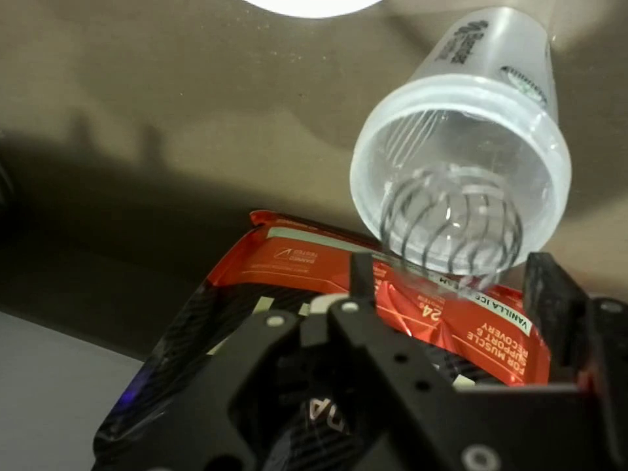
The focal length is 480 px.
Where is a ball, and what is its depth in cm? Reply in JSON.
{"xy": [447, 226], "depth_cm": 22.7}
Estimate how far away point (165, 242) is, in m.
0.547
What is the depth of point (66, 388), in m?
0.507
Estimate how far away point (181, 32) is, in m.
0.350
